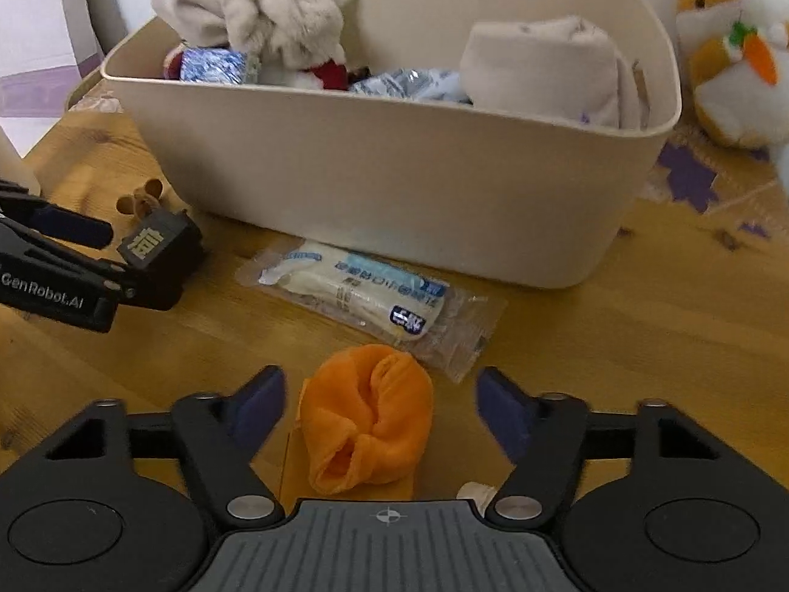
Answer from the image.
which direction does the hamster plush at x=745, y=50 have to move sideways to be centered in the pic?

Left.

Quick one: in the image, is the rolled orange sock at x=365, y=420 right of the hamster plush at x=745, y=50 or left of it?

Left.

The beige bin at x=390, y=183 is the destination. Which way should the hamster plush at x=745, y=50 be pushed: left or right?

Left.

If the robot picked up the hamster plush at x=745, y=50, which horizontal direction would it need to carry it to reach the sealed snack packet at x=365, y=297?

Left.

Is the rolled orange sock at x=365, y=420 too wide to fit in the gripper, which opens to 2 cm? (yes/no)

Yes.

With respect to the camera, is the hamster plush at x=745, y=50 moved farther or closer when it's brought to the rolled orange sock at x=365, y=420?

Closer.

